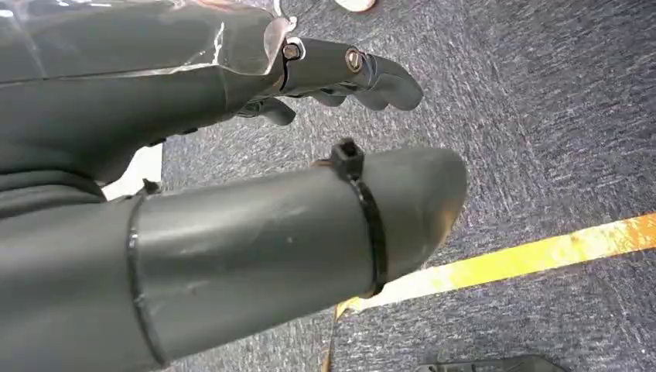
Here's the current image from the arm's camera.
Query: what is distance of point column 449, row 297 to the camera
Answer in cm. Just the number.
Result: 45.9
Query: Using depth, how far is point column 168, row 170 from point column 639, row 134? Answer in cm. Just the number.
Result: 93.4
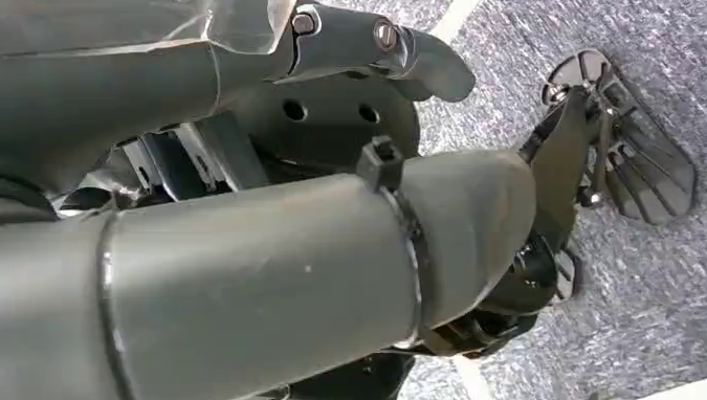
Query: what is distance of point column 677, row 123 to the camera
Answer in cm. Just the number.
Result: 39.5
Query: Using depth, how far is point column 495, row 36 from point column 612, row 359? Answer in cm. Just the number.
Result: 38.5
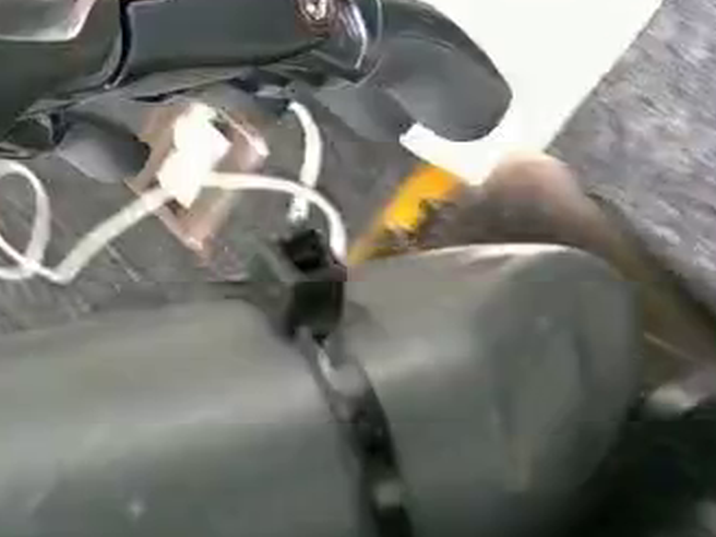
Query: what is distance of point column 94, row 212 to the camera
Answer in cm. Just the number.
Result: 70.1
Query: Using depth, how far is point column 103, row 245 from point column 645, row 193? Answer in cm. Just the number.
Result: 38.2
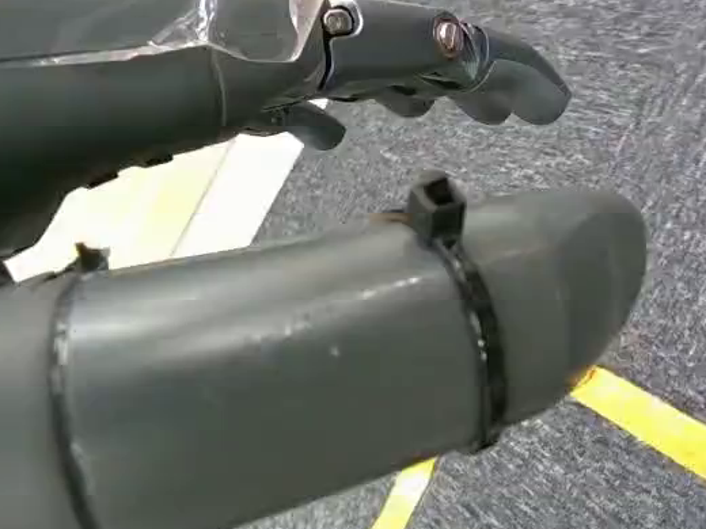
Query: what is distance of point column 642, row 120 to the camera
Answer in cm. Just the number.
Result: 49.6
Query: Using depth, how far is point column 388, row 509 from point column 642, row 120? Answer in cm. Just the number.
Result: 44.5
